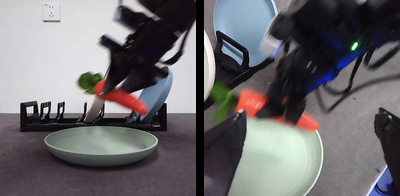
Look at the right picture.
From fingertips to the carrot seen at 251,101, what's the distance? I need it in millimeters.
254 millimeters
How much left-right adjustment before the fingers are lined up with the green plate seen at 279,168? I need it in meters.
left: 0.058 meters
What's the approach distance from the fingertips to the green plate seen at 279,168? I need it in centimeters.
25.6 centimeters
